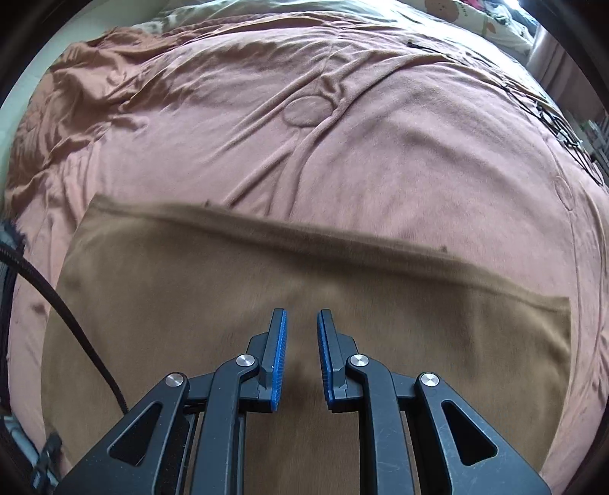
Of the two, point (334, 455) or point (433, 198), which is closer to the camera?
point (334, 455)

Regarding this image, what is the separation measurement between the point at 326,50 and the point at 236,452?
15.04 inches

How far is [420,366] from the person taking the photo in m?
0.109

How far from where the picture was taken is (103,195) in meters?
0.208

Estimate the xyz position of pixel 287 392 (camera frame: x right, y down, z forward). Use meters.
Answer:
(-0.008, 0.071, 0.111)

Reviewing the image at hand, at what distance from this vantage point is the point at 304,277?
148 millimetres

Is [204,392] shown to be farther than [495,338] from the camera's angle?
No

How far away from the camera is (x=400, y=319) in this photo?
0.124 m

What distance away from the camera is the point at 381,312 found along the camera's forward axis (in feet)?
0.418

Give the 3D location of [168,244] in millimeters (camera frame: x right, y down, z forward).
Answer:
(-102, -9, 164)

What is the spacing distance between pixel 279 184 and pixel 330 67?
182mm

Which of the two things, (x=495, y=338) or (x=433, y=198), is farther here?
(x=433, y=198)

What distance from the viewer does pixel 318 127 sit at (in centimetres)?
19.6

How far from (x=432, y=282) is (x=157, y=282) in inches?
7.33

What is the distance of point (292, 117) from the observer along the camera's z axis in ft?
0.690

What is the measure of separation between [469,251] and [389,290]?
6.7 cm

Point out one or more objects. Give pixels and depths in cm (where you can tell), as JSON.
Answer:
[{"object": "cloth", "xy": [190, 289], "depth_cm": 14.5}, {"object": "black cable", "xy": [68, 316]}, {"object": "wrinkled blanket", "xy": [380, 133], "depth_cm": 18.9}]

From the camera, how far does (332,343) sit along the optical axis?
8.5 cm
